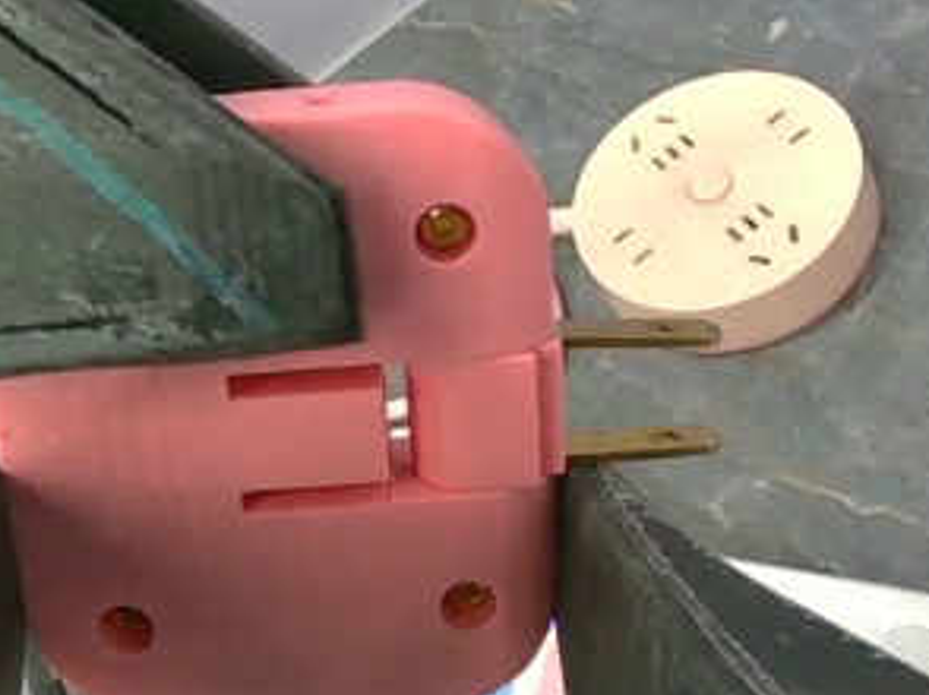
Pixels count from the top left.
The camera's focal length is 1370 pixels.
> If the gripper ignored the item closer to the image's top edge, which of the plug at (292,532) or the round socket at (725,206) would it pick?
The plug.
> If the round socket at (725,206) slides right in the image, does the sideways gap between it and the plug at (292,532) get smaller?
No.
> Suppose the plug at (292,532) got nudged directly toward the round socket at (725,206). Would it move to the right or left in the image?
Right.
